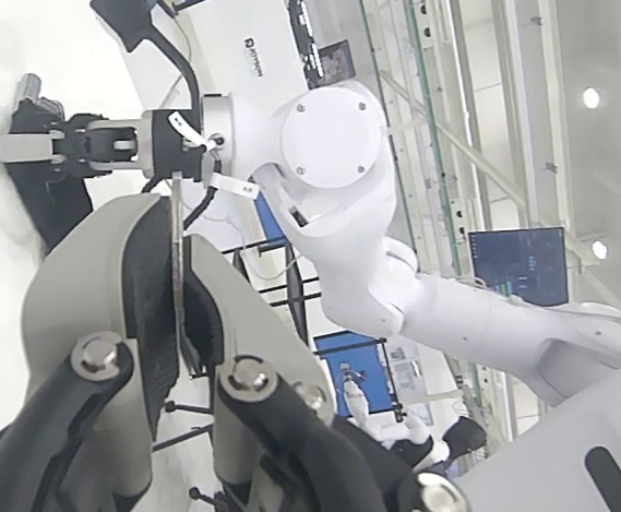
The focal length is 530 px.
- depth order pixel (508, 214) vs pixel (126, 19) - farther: Pixel (508, 214).
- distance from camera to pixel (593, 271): 606 centimeters.
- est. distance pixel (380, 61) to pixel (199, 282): 647 centimeters.
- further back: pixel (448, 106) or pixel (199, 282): Pixel (448, 106).
